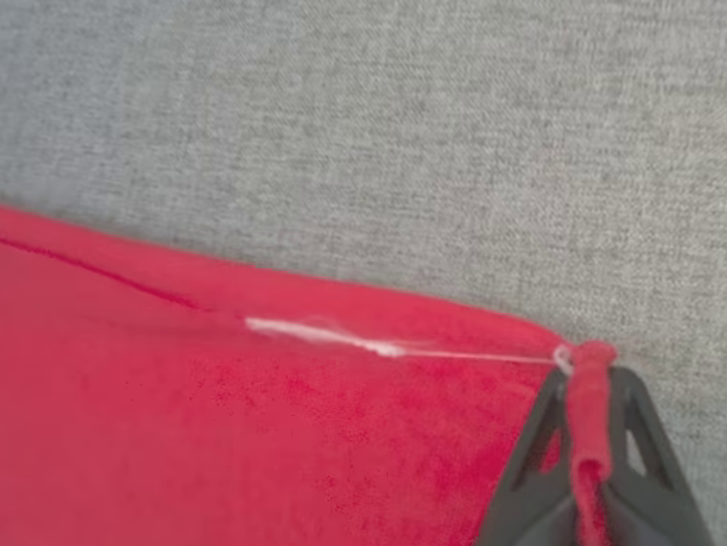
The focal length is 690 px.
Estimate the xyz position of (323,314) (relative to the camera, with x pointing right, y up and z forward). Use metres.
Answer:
(-0.008, -0.009, 0.152)

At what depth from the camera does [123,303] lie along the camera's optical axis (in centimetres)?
17.6

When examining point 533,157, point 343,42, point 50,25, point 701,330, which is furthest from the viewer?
point 50,25

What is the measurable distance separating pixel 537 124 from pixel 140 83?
102 mm

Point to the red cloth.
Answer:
(588, 359)

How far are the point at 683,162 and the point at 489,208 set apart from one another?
0.041m

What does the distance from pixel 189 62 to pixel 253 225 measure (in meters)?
0.047

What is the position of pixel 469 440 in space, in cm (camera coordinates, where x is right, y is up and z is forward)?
(2.0, -3.3, 13.2)

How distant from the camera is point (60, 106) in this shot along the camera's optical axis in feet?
0.662

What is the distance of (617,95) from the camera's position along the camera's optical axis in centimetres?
13.7

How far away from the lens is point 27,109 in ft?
0.679

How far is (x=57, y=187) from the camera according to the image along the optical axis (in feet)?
0.645

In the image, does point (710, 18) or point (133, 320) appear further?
point (133, 320)

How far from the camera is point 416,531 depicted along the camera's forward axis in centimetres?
13.5

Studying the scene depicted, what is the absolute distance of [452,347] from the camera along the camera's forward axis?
0.138 meters

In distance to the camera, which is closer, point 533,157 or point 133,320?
point 533,157

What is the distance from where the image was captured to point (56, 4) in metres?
0.211

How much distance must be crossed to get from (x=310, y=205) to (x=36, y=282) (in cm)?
7.0
